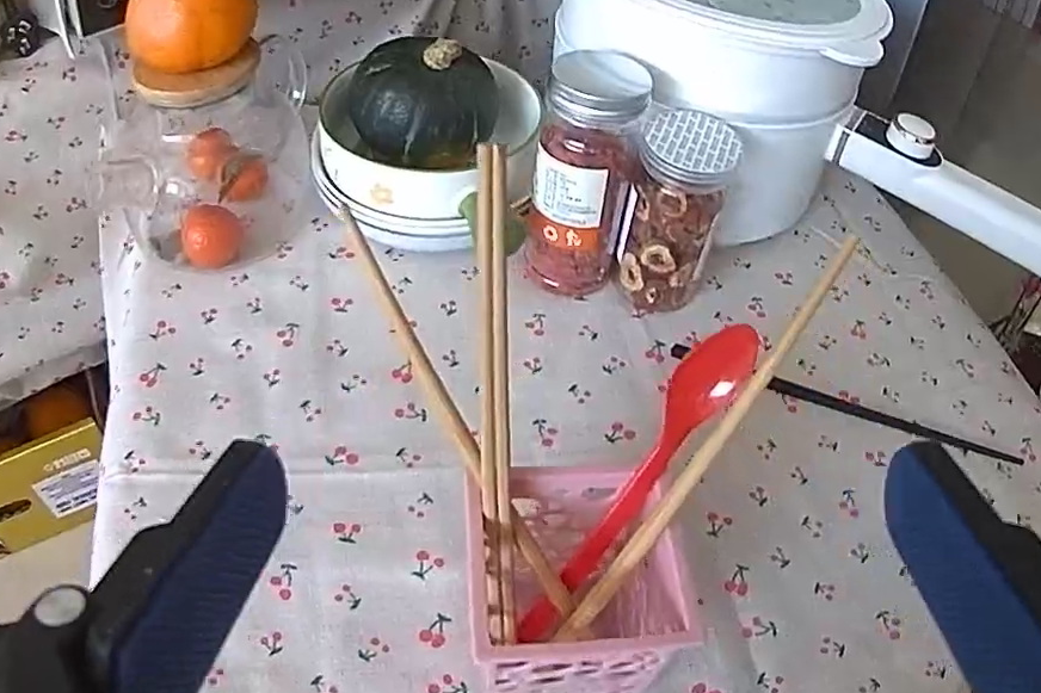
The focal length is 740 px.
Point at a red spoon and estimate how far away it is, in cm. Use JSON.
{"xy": [704, 384], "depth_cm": 25.6}
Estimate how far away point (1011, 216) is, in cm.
43.3
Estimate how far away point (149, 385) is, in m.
0.360
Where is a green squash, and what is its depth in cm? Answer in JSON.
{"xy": [425, 98], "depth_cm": 44.1}
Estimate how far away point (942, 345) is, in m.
0.481
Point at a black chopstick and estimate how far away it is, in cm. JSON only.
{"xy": [790, 389], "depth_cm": 43.0}
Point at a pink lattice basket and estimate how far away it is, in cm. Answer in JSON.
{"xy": [571, 502], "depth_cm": 27.5}
